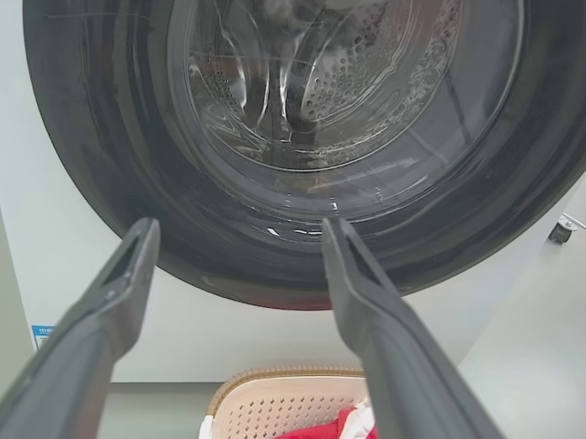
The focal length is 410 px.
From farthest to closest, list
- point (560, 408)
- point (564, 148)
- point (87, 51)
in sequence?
point (560, 408) → point (564, 148) → point (87, 51)

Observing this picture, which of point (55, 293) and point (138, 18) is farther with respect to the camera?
point (55, 293)

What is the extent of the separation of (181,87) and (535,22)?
30.5cm

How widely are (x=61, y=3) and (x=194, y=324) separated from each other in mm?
388

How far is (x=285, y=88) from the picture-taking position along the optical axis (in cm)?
41.5

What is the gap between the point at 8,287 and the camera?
2.002ft

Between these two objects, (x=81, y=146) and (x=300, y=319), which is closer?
(x=81, y=146)

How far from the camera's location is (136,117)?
34.7 cm

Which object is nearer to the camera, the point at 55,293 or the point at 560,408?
the point at 55,293

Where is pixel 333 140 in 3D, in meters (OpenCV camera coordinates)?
(0.043, -0.085, 0.450)

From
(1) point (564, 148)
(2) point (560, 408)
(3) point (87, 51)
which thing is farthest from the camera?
(2) point (560, 408)

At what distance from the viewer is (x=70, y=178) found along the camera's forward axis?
37.0 centimetres

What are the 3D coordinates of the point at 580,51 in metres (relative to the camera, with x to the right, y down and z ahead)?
(0.241, -0.142, 0.370)

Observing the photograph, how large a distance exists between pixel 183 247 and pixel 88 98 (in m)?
0.171

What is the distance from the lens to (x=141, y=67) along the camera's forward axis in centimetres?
32.7

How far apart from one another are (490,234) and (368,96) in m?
0.190

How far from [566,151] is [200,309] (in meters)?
0.423

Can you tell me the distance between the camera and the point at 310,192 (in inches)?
17.38

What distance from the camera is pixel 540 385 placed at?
30.69 inches

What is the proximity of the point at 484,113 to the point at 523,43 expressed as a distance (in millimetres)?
66

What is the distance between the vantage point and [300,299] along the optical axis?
0.483m

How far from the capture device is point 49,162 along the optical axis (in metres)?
0.377

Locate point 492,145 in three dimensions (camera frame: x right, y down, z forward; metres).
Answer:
(0.189, -0.070, 0.417)
